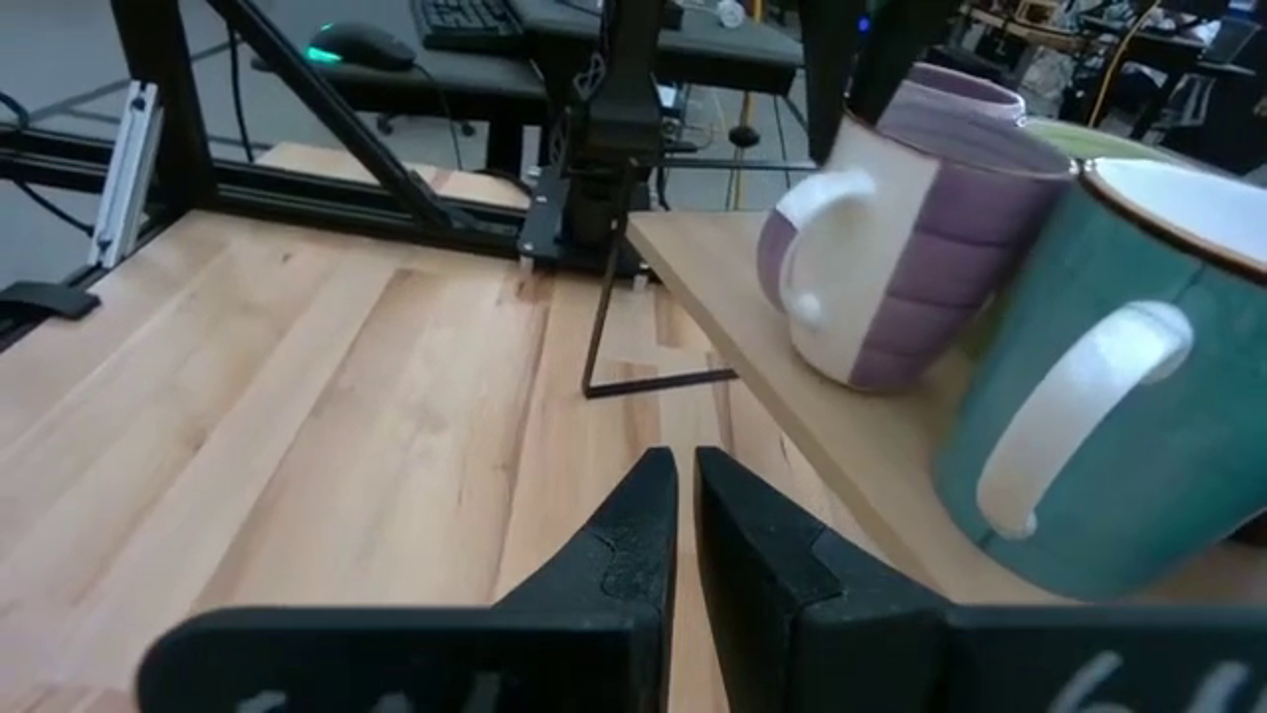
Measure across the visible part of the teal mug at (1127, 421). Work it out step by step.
Real size ≈ 13.9 cm
Opposite edges: (1052, 588), (1236, 182)
Size in pixels = √((1236 − 1052)² + (588 − 182)²) = 446 px
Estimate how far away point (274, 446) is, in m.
0.38
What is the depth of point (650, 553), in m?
0.07
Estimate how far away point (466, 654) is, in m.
0.04
